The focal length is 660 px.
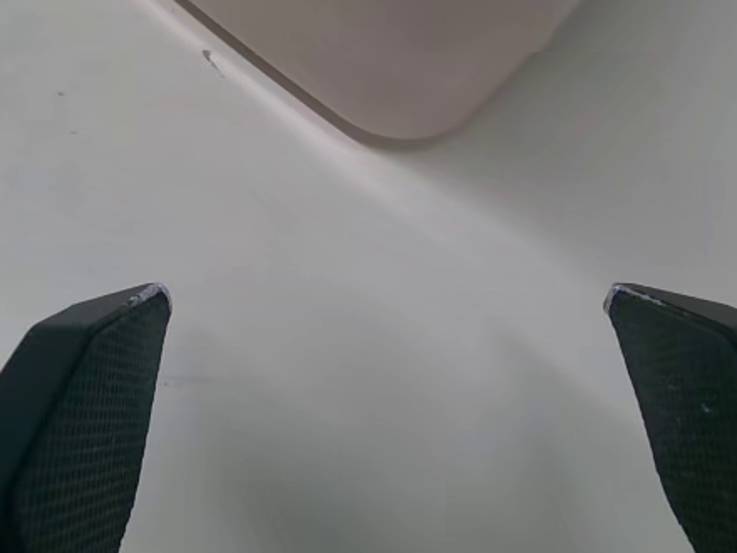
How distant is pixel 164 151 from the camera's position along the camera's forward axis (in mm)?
152

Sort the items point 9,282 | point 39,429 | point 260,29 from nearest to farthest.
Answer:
point 39,429 → point 9,282 → point 260,29

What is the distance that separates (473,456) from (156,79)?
0.115m

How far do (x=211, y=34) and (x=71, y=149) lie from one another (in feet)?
0.157

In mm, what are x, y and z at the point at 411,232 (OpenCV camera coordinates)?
(10, -11, 164)

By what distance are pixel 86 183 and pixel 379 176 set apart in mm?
70

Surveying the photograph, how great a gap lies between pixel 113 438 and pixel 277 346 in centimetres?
6.5

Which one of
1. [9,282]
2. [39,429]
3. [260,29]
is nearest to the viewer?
[39,429]

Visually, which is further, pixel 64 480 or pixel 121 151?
pixel 121 151

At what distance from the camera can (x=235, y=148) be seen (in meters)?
0.158

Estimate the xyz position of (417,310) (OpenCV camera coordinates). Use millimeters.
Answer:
(11, 8, 156)

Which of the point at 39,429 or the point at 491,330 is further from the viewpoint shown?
the point at 491,330

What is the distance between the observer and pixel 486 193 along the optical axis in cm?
17.3

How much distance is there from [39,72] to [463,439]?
129 mm

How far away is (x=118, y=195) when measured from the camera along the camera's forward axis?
14.6 centimetres

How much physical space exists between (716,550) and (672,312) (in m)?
0.028

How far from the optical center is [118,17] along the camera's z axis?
15.9 centimetres

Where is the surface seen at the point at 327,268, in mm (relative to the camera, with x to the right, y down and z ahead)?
(-10, -2, 154)

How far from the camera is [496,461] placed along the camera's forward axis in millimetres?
137

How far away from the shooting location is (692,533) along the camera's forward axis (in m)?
0.083

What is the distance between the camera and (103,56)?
0.155m

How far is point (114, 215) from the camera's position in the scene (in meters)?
0.144
